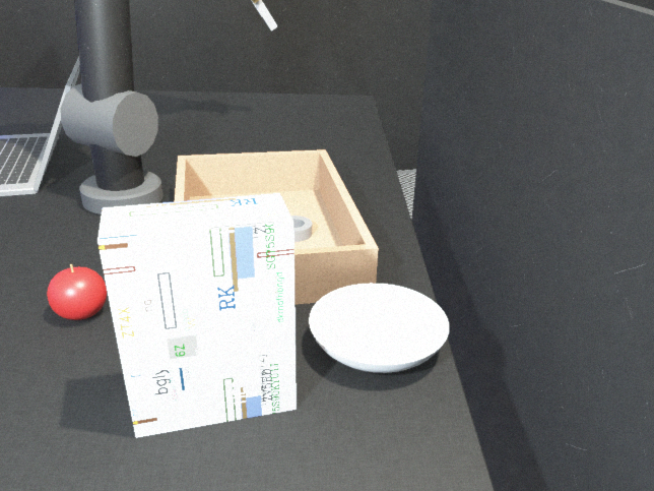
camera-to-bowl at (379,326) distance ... 74.8 centimeters
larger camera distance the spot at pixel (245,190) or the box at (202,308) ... The spot at pixel (245,190)
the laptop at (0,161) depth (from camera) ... 119.8 centimeters
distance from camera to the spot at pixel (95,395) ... 64.1 centimeters
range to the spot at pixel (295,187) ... 111.8 centimeters
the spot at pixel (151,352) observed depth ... 54.8 centimeters
